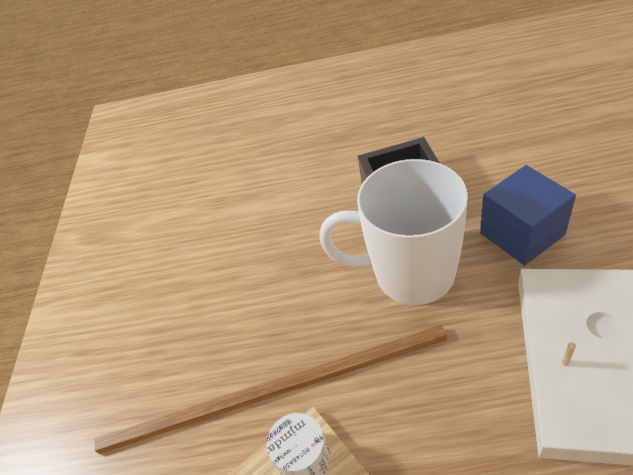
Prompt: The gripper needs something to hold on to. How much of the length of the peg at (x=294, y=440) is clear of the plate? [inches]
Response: 1.2

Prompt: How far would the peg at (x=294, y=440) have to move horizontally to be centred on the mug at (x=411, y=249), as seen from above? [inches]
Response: 7.4

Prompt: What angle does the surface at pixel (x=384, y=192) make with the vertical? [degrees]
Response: 2

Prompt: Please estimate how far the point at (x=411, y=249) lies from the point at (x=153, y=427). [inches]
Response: 9.5

